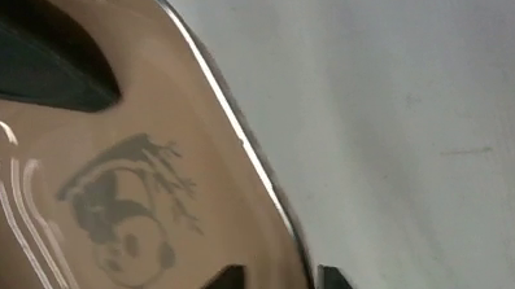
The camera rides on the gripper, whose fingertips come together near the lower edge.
The along-axis distance from the fingertips to the tan plate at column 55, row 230 works out to 31 millimetres.
The side offset from the fingertips to the tan plate works out to 84 millimetres left.
